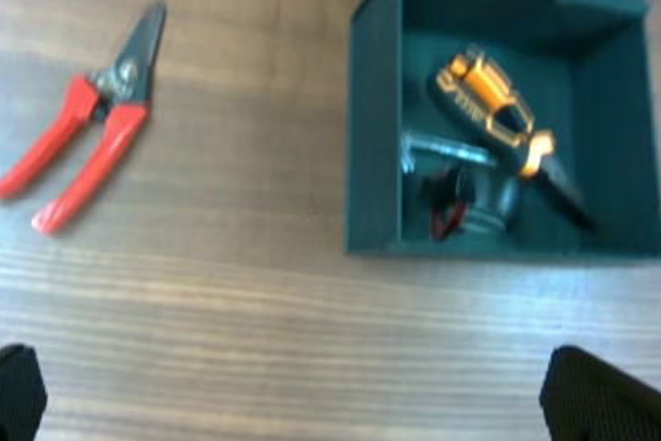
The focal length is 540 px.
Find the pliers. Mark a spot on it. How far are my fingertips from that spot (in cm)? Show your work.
Where the fingertips would meet: at (291, 371), depth ≈ 9.5 cm
Pliers: at (106, 96), depth ≈ 34.4 cm
Ahead = object depth - fingertip depth = 34.4 - 9.5 = 24.9 cm
Right of the fingertips ≈ -12.1 cm
Down from the fingertips ≈ -8.7 cm
Straight-line distance = sqrt(ahead^2 + right^2 + down^2) = sqrt(24.9^2 + (-12.1)^2 + (-8.7)^2) = 29.0 cm
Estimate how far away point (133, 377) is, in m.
0.326
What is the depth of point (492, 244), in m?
0.401
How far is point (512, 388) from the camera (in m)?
0.386
